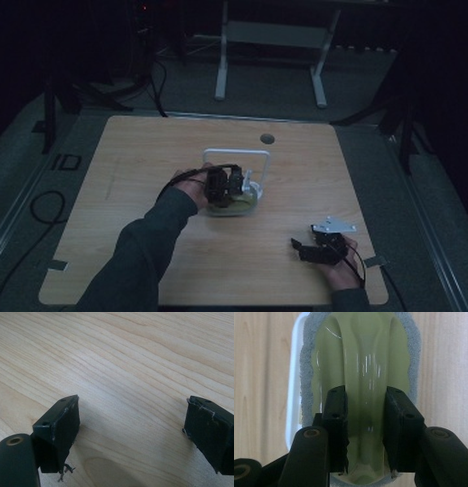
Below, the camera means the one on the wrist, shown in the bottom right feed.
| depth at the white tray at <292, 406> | 20.8cm |
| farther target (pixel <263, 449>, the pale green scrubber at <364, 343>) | Pixel <263, 449> |
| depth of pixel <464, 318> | 17.5cm |
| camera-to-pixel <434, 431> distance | 7.5cm |
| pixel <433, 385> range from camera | 18.5cm |
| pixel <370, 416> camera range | 9.4cm |
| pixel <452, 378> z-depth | 18.0cm |
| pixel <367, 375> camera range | 9.2cm |
